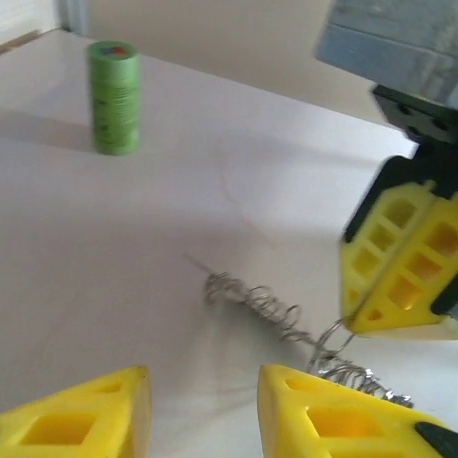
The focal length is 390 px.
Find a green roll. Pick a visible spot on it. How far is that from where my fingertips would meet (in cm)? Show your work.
Where the fingertips would meet: at (204, 385), depth: about 9.4 cm
Green roll: at (113, 60), depth: about 36.5 cm
Ahead = object depth - fingertip depth = 36.5 - 9.4 = 27.1 cm
Right of the fingertips: about -8.0 cm
Down from the fingertips: about -20.2 cm
Straight-line distance = sqrt(ahead^2 + right^2 + down^2) = sqrt(27.1^2 + (-8.0)^2 + (-20.2)^2) = 34.7 cm
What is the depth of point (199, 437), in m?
0.248
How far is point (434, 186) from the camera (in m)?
0.134
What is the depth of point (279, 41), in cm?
62.7
